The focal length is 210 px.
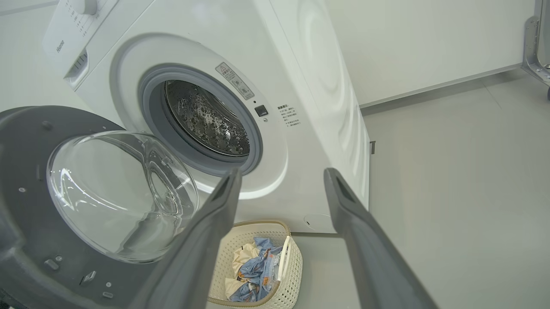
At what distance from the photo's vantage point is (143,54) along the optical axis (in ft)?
1.326

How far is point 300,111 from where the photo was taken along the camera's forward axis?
0.371 m

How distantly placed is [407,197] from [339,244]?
0.249 meters

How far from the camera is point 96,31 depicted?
40.0 cm

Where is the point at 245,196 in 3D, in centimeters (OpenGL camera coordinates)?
(-7.8, -13.0, -61.4)

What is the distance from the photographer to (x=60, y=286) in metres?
0.211

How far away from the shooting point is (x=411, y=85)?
85.9 centimetres

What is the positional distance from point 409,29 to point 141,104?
895mm

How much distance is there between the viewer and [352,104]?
2.305ft

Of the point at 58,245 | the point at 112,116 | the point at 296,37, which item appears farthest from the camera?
the point at 112,116

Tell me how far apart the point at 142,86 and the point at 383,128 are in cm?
89.8

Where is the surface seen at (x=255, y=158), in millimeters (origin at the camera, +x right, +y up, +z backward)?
(-42, -17, -510)

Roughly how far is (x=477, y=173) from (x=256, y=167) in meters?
0.623

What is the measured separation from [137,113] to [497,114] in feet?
3.662

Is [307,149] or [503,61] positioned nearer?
[307,149]

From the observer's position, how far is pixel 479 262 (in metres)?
0.430

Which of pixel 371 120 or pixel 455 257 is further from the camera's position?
pixel 371 120

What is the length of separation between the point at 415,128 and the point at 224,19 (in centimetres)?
82.6

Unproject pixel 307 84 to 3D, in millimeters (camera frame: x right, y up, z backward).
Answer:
(63, 123, -388)

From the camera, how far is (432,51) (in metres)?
0.762

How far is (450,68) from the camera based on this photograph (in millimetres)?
779

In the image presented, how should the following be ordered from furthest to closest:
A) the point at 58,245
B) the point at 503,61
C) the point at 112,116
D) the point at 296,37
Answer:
1. the point at 503,61
2. the point at 112,116
3. the point at 296,37
4. the point at 58,245
